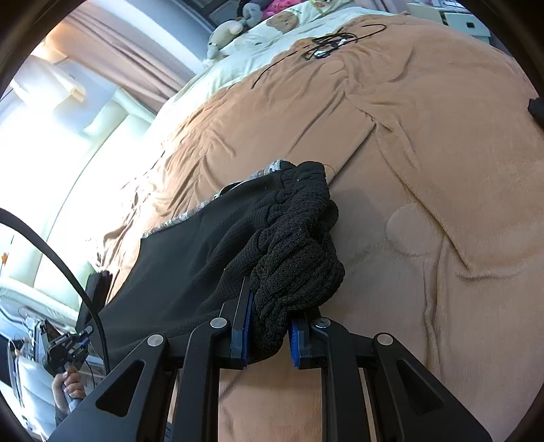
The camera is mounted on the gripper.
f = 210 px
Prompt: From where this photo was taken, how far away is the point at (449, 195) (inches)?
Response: 5.2 in

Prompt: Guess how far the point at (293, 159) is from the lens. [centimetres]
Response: 27.5 cm

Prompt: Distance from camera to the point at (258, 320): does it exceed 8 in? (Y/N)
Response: N

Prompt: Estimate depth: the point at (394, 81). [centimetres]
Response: 21.7 cm

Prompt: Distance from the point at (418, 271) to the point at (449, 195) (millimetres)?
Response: 75 mm

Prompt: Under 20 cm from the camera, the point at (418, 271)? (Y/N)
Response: Y

